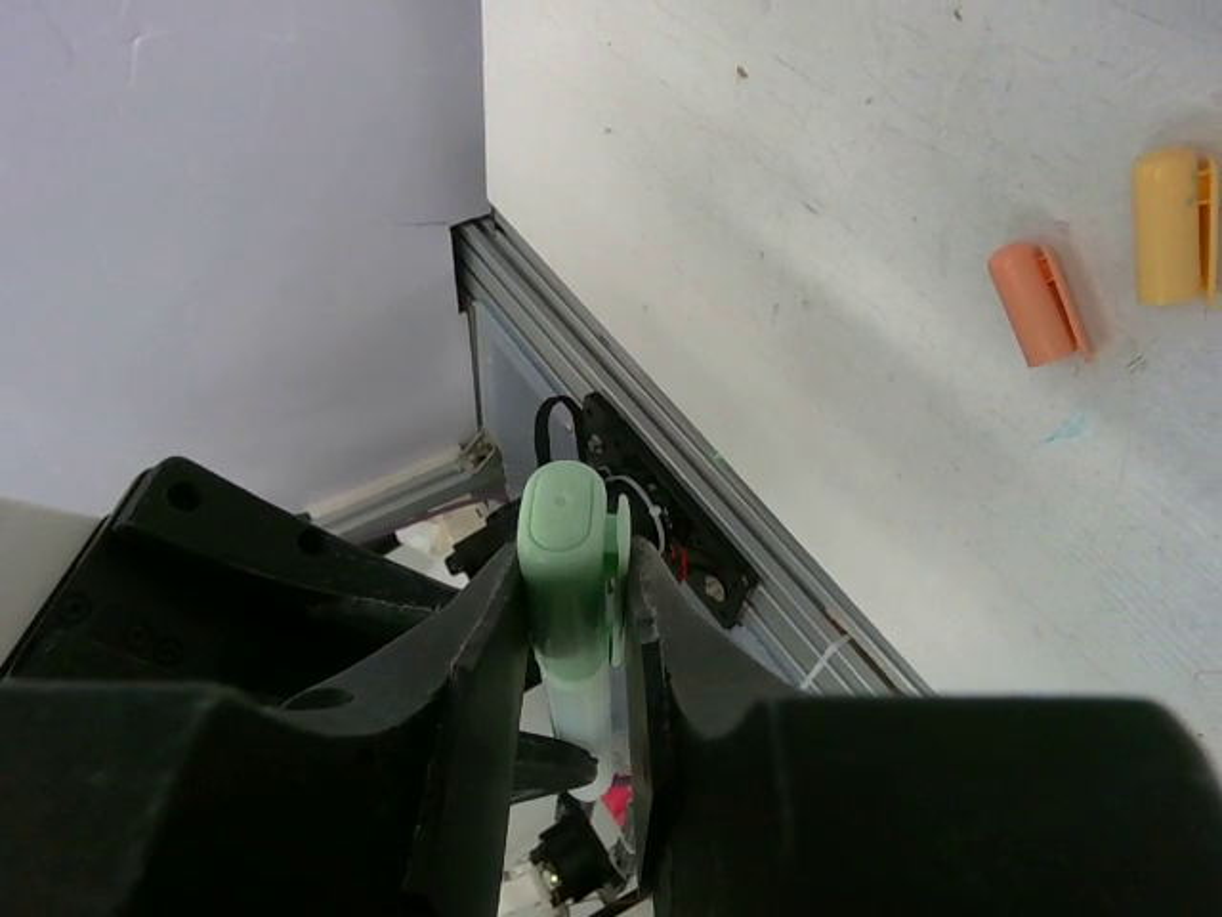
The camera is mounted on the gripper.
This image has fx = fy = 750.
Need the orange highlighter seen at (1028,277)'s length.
39 mm

